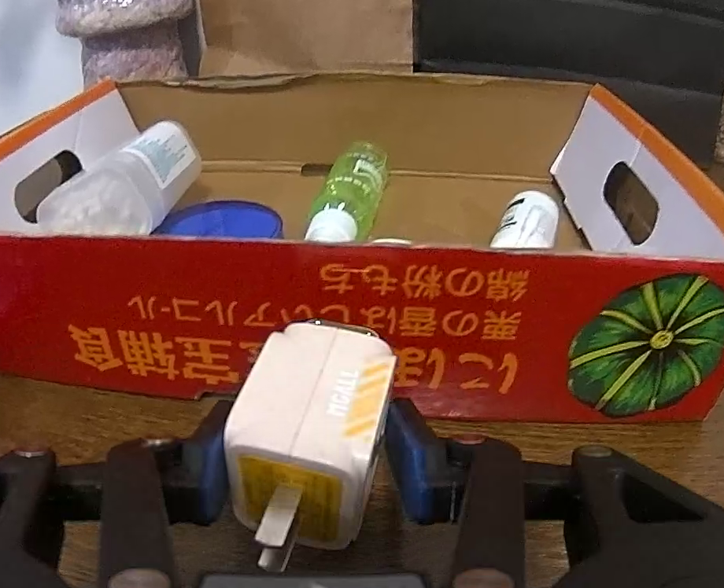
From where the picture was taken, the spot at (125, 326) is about 0.187 m away.
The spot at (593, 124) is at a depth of 0.330 m.
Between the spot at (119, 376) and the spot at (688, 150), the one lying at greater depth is the spot at (688, 150).
